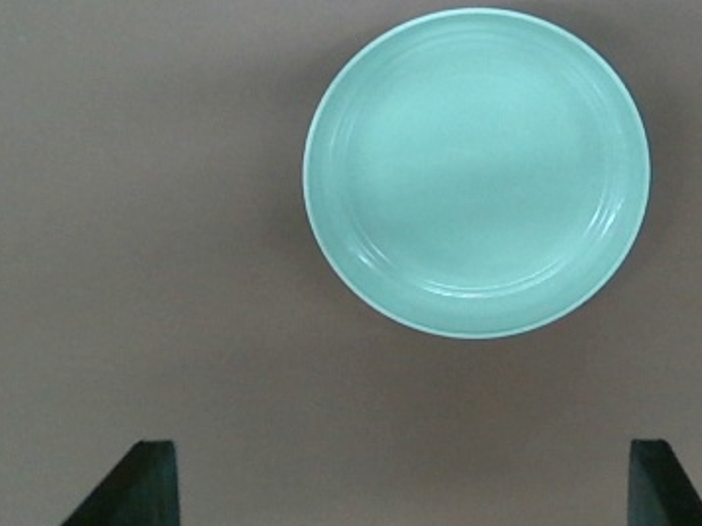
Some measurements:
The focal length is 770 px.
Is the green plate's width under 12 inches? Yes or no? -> yes
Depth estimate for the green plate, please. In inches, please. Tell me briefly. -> Depth: 17.8 inches.
